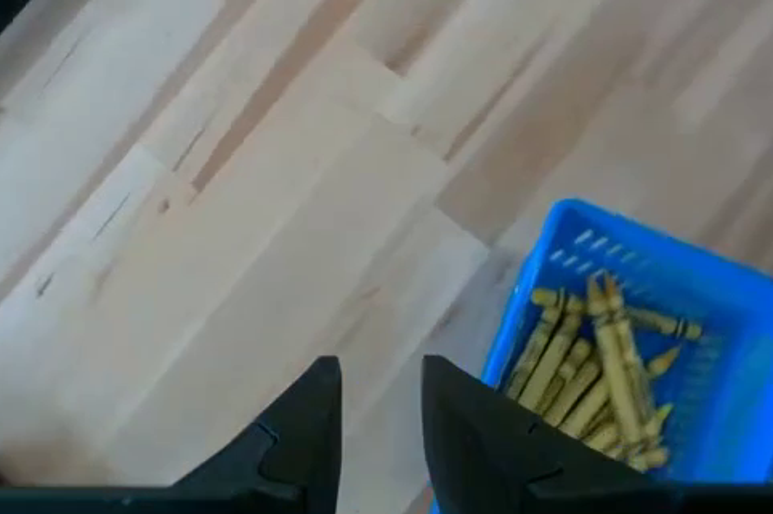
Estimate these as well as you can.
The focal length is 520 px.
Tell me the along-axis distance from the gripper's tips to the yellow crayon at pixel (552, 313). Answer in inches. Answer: That'd be 5.2 in.
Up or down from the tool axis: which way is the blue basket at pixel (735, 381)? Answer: For pointing at the blue basket at pixel (735, 381), the required vertical shift in the end effector's frame is down.
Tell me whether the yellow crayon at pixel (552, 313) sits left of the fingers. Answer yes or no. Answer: no
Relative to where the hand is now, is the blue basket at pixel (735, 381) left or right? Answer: Hmm, right.
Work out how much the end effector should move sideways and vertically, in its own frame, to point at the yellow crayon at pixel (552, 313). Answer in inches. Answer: To center the yellow crayon at pixel (552, 313) on the tool axis, the gripper moves 3.6 in right and 1.5 in down.
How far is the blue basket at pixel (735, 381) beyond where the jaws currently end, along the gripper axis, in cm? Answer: The blue basket at pixel (735, 381) is 9.9 cm ahead.
